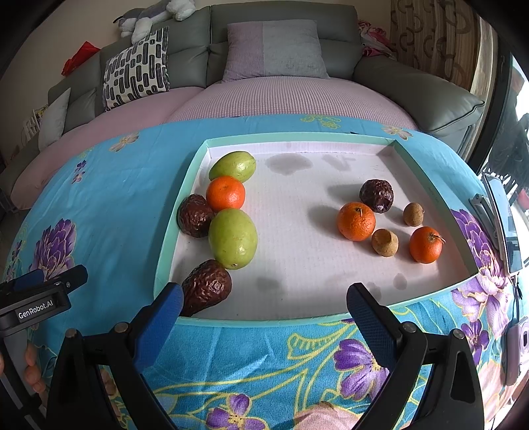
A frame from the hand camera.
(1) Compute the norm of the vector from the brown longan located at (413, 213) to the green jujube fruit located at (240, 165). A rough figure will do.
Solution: 19 cm
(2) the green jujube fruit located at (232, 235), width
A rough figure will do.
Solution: 4 cm
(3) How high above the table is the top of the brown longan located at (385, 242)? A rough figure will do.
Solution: 2 cm
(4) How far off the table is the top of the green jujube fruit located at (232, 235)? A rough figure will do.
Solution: 4 cm
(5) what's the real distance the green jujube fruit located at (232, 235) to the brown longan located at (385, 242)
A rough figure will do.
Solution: 13 cm
